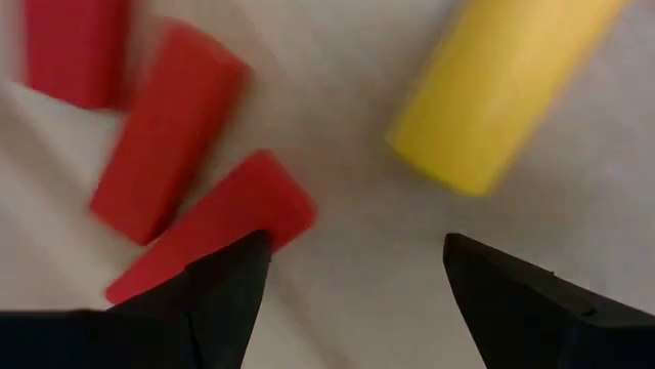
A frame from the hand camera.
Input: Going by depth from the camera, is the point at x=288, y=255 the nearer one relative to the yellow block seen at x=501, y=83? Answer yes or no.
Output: no
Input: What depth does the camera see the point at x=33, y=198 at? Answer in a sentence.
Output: The point at x=33, y=198 lies at roughly 0.137 m from the camera.
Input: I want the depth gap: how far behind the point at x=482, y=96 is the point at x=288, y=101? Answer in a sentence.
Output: Compared with the point at x=482, y=96, the point at x=288, y=101 is farther from the lens by 0.034 m.
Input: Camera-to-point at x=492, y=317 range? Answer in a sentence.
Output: The point at x=492, y=317 lies at roughly 0.081 m from the camera.
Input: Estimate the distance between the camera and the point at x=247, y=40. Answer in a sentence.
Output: The point at x=247, y=40 lies at roughly 0.103 m from the camera.
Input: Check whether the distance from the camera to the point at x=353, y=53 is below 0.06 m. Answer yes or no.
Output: no
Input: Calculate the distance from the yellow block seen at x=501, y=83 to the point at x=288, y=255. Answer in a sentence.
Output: Between the yellow block seen at x=501, y=83 and the point at x=288, y=255, the distance is 0.091 m.
